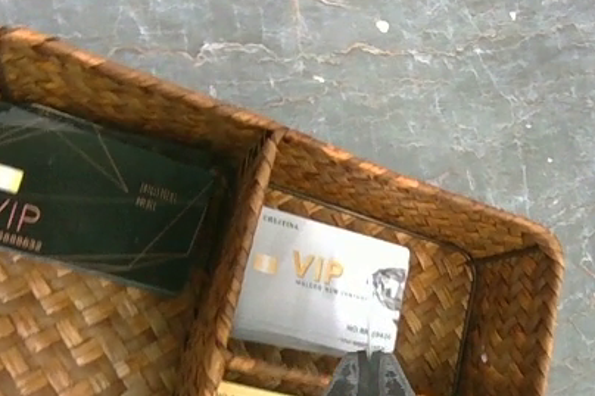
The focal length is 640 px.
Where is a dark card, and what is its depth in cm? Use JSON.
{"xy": [89, 195], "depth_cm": 25.3}
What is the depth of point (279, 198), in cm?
32.4
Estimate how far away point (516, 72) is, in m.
0.408
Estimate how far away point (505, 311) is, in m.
0.336
